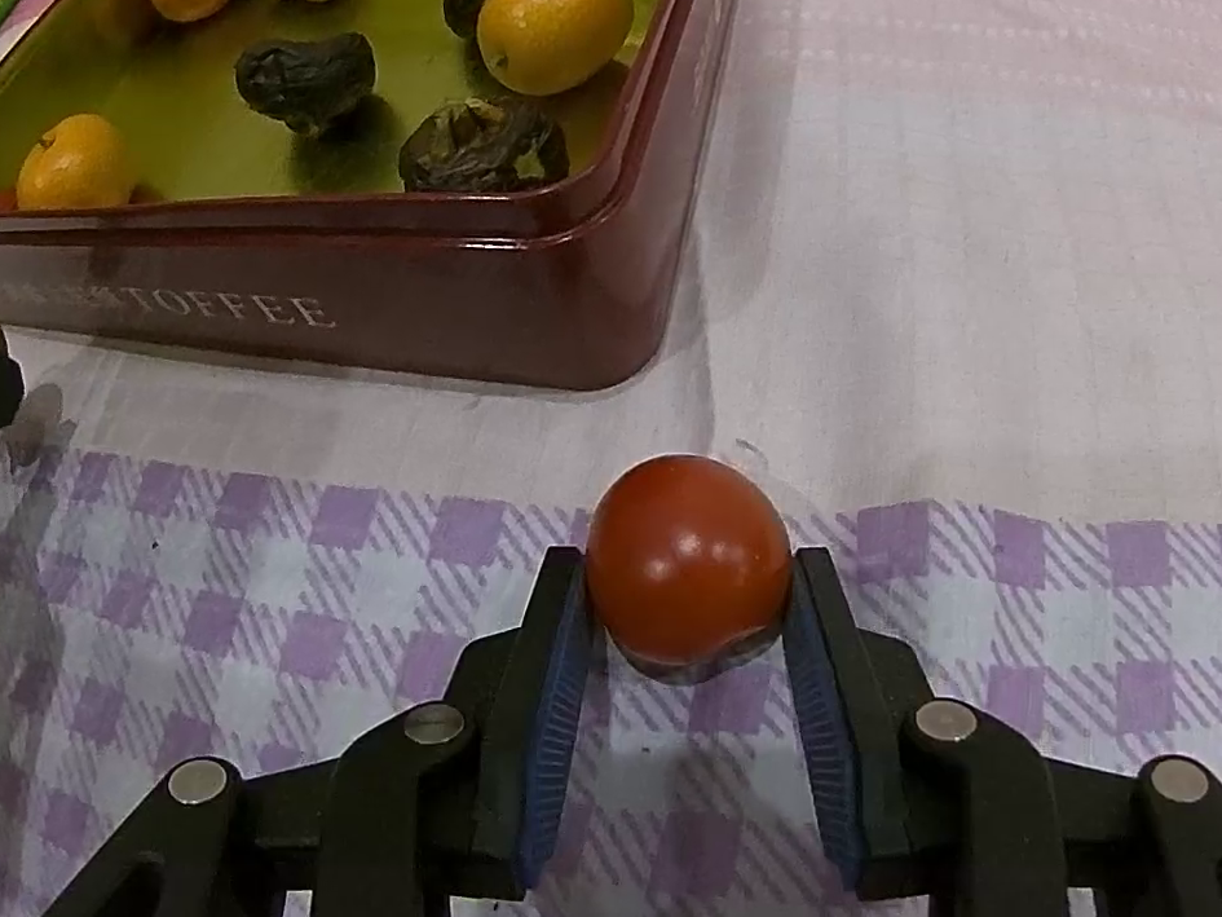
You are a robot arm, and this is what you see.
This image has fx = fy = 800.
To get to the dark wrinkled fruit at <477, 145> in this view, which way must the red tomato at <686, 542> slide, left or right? Left
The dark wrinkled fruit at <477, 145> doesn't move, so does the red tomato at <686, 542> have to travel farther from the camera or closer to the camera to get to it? Farther
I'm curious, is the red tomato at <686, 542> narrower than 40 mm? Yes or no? Yes
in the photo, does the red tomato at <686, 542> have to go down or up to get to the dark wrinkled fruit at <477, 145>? Up
